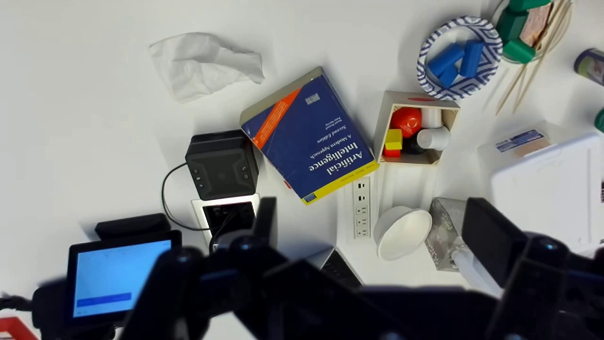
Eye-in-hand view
So which is further, pixel (114, 72) or pixel (278, 196)? Answer in a sentence.
Between pixel (114, 72) and pixel (278, 196), the greater distance from the camera belongs to pixel (278, 196).
What's the distance to pixel (79, 304) from the camera position? Answer in a sentence.
Seen from the camera, pixel (79, 304) lies at a depth of 742mm.
Please tell me whether pixel (370, 212) or pixel (191, 151) is farther from the camera. Answer in a sentence.
In terms of distance to the camera, between pixel (370, 212) and pixel (191, 151) the larger belongs to pixel (370, 212).
Q: distance between pixel (114, 72) and pixel (191, 151)? Answer in a sentence.
Taking depth into account, pixel (114, 72) and pixel (191, 151) are 196mm apart.
i need the depth for pixel (339, 211)
Answer in a sentence.
The camera's distance to pixel (339, 211) comes out to 853mm.
Less than 1000mm between the lens and pixel (76, 162)?
Yes
How far do you reckon pixel (370, 212) is from pixel (339, 211)? Answer in a sentence.
Pixel (370, 212) and pixel (339, 211) are 80mm apart.
